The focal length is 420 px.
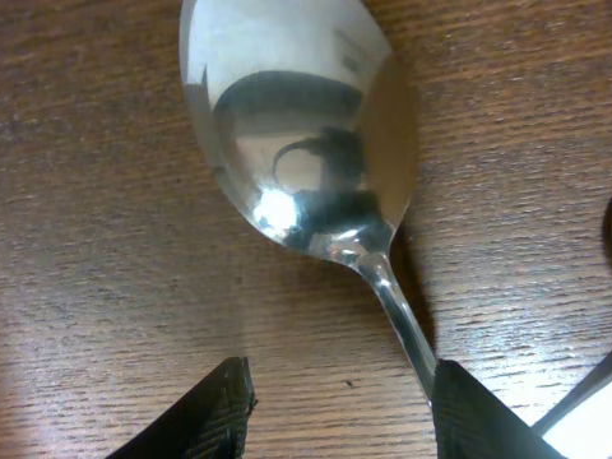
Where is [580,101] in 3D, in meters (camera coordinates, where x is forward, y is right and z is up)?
(0.079, 0.056, 0.026)

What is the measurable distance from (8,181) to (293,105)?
7.3 centimetres

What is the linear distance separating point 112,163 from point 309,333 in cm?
6.1

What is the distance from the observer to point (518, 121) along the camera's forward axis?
82 millimetres

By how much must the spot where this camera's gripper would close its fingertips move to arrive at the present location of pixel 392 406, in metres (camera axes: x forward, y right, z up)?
(0.010, 0.015, -0.011)

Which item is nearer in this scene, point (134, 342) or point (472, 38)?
point (472, 38)

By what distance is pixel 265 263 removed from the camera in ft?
0.323

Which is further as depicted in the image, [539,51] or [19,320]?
[19,320]

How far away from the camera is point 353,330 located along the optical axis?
10.0 centimetres

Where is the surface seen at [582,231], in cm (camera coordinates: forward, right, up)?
(8.6, 6.1, 0.0)

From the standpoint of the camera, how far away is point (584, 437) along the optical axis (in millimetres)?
99

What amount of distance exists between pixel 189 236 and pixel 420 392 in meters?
0.069

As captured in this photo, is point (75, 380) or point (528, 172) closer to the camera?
point (528, 172)

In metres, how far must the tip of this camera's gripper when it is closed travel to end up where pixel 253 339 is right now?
0.024

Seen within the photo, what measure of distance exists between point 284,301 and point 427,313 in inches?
1.35

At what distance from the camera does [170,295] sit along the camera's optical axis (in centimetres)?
10.5

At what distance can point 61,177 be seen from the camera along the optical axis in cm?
10.0

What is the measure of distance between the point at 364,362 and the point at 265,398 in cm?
2.8

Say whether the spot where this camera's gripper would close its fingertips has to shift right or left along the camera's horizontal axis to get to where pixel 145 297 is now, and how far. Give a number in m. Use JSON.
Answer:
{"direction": "left", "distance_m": 0.047}

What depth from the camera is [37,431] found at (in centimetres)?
12.3

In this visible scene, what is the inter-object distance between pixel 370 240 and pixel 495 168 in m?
0.031

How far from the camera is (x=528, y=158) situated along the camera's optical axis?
83 mm

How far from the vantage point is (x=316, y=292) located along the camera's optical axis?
0.099 metres

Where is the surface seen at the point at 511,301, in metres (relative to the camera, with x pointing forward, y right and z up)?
(0.092, 0.048, -0.017)

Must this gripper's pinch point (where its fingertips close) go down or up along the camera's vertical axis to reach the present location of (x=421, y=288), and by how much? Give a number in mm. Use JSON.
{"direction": "up", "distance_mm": 21}
